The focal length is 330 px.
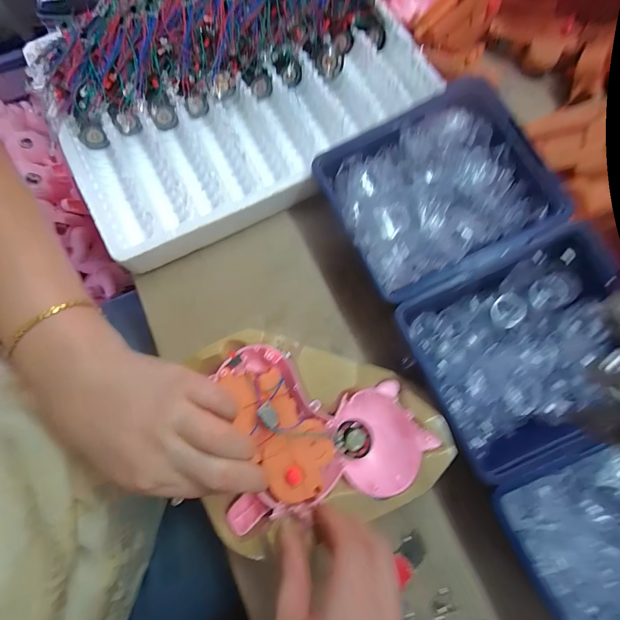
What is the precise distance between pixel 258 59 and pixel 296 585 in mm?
423

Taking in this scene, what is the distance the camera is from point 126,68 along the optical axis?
0.306 metres

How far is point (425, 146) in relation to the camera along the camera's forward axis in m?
0.282

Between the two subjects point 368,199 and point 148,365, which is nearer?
point 148,365

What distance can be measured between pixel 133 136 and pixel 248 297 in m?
0.200

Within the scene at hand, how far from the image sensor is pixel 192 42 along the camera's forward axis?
1.002 feet

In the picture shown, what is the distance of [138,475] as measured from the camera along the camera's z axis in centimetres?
17.7

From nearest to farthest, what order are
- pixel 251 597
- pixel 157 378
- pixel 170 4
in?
pixel 157 378 → pixel 251 597 → pixel 170 4

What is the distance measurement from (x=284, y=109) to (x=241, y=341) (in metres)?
0.240

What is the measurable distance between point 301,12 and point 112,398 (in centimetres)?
36.5

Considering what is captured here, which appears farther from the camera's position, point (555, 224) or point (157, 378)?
point (555, 224)

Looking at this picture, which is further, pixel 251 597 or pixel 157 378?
pixel 251 597

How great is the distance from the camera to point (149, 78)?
30.5 centimetres

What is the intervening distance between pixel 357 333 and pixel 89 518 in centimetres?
25.7

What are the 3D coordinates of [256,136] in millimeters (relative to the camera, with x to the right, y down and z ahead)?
(-55, -175, 330)

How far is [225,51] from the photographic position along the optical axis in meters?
0.305

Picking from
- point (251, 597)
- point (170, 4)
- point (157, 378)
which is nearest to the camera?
point (157, 378)

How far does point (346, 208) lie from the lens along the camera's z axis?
0.899ft

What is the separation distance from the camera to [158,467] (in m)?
0.177

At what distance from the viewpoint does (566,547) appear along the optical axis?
0.773 ft

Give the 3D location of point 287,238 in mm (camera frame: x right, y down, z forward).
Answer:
(-22, -70, 320)

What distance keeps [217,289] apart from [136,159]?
0.153m

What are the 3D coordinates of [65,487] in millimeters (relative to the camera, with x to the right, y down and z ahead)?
(-179, 130, 238)
